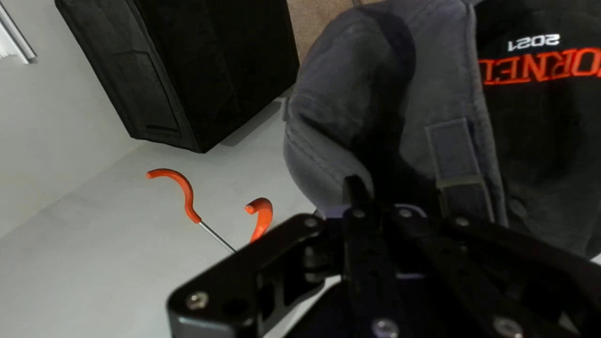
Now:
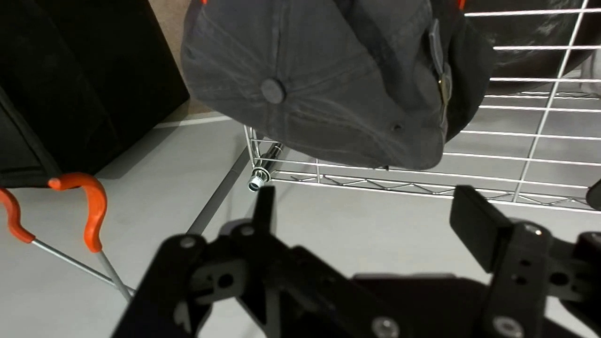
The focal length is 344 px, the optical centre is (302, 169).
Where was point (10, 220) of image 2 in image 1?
[186, 203]
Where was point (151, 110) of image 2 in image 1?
[269, 88]
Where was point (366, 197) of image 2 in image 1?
hidden
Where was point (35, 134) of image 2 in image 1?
[181, 105]
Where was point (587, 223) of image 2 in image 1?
out of view
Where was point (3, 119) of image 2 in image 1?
[157, 86]
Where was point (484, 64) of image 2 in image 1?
out of view
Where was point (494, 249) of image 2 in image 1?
on the gripper
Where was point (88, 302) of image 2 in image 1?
[209, 257]
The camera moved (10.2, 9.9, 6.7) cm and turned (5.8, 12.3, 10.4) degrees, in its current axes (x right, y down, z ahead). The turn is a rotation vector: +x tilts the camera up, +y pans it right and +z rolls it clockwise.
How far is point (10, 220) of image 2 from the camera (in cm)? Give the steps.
Match in image 1: (186, 203)
Lens distortion: small
With the camera's turn undone = (186, 203) rotated by (-5.8, -12.3, -10.4) degrees = (106, 274)
Parallax in x = 106 − 10 = 96 px
Pixels from centre = 106 − 302 = -196 px
Depth = (focal length × move right − pixels from centre × move ahead) ÷ parallax = (344 × 10.2 − (-196) × 6.7) ÷ 96 = (3508.8 − (-1313.2)) ÷ 96 = 4822 ÷ 96 = 50.2 cm
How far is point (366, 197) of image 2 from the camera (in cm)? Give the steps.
Match in image 1: hidden, so can't triangulate
Estimated depth ≈ 89.7 cm
